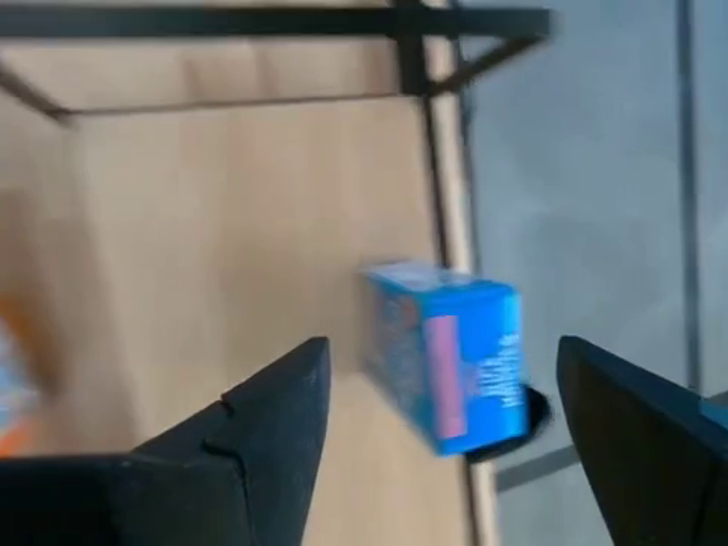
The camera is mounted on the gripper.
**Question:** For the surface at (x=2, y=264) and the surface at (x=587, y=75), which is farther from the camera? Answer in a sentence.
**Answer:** Depth comparison of the surface at (x=2, y=264) and the surface at (x=587, y=75): the farther is the surface at (x=587, y=75).

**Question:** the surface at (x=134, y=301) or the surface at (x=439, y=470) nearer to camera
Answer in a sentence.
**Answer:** In the comparison between the surface at (x=134, y=301) and the surface at (x=439, y=470), the closer to the camera is the surface at (x=134, y=301).

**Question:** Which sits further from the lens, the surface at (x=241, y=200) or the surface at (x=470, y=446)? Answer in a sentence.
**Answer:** Of the two, the surface at (x=470, y=446) and the surface at (x=241, y=200), the farther is the surface at (x=241, y=200).

